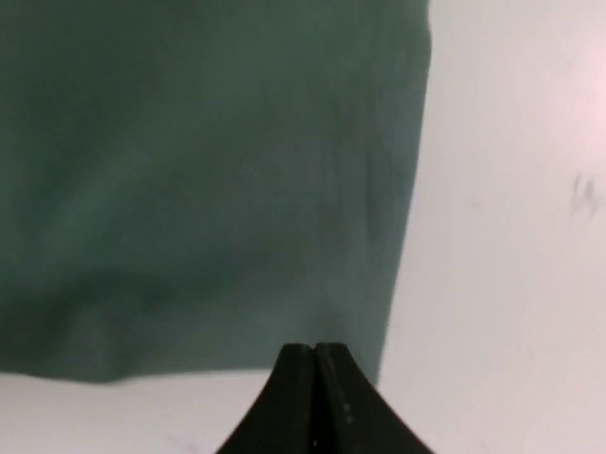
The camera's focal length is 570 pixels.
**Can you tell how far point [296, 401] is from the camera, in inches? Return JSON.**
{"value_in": 3.5}

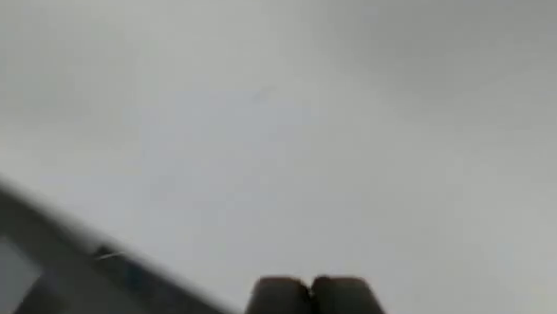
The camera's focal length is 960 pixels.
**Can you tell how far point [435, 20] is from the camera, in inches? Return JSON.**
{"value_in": 6.2}

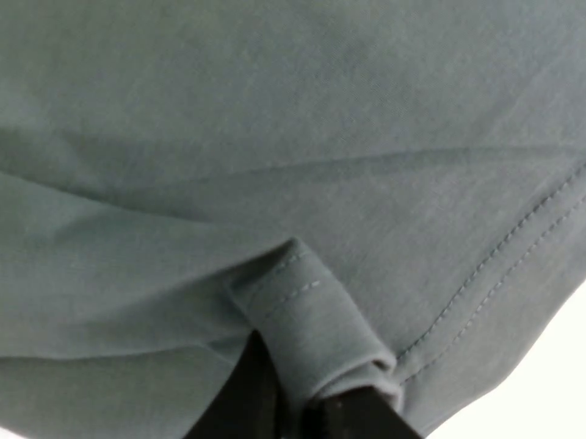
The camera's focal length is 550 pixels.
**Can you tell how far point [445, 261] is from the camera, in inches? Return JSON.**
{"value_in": 5.9}

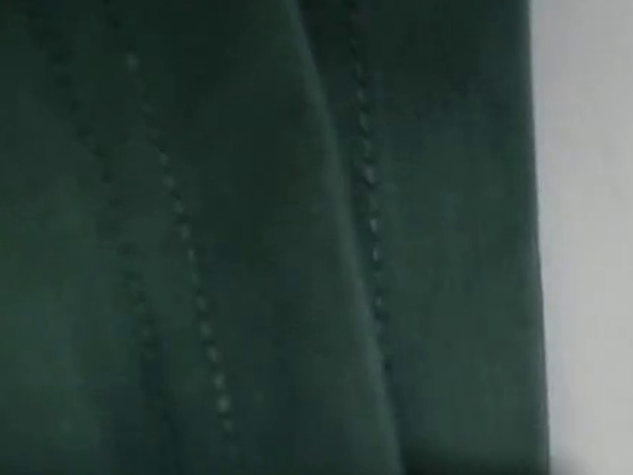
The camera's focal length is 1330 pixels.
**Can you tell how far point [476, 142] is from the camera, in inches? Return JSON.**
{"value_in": 4.9}

